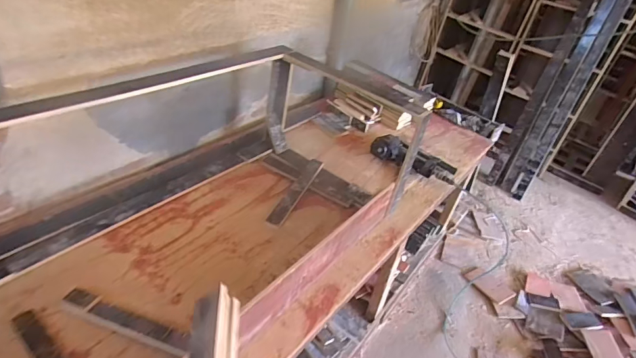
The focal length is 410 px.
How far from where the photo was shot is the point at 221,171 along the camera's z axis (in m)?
1.44

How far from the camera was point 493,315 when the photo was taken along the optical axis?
6.588 feet

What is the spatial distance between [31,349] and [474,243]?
2.19 meters

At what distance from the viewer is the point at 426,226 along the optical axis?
2.18 meters

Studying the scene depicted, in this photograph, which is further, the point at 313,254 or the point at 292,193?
the point at 292,193

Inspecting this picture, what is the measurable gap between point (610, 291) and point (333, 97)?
6.170 feet

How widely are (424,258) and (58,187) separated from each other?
1.67 metres

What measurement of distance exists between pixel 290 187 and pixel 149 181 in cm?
45.9

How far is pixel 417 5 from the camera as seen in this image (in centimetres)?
255.8

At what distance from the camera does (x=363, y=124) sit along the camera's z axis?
1916mm

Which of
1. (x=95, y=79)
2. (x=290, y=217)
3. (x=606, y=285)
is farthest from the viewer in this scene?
(x=606, y=285)

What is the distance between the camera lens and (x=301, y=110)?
2.03 meters

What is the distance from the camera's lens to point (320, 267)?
109.9 centimetres

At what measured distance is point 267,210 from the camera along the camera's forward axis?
1313 millimetres

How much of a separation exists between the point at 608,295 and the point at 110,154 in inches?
100.94

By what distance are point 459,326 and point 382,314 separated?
1.280 ft

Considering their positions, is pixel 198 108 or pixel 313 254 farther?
pixel 198 108

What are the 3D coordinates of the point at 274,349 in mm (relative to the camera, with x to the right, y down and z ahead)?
(-103, 404, 966)

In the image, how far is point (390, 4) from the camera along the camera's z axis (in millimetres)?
2305

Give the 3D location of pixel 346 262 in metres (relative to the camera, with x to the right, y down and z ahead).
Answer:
(0.084, 0.245, 1.202)

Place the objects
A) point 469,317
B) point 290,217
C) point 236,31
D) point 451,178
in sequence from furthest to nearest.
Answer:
point 469,317
point 451,178
point 236,31
point 290,217

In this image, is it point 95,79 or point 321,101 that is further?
point 321,101

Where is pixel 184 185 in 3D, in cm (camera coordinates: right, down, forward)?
(-44.3, 2.3, 135.2)
